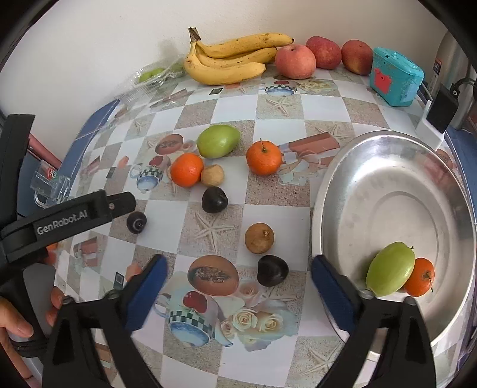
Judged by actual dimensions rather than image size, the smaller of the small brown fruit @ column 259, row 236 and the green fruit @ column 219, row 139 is the small brown fruit.
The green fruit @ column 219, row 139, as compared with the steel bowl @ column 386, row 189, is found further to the left in the image.
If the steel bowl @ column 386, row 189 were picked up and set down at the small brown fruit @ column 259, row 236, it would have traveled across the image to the left.
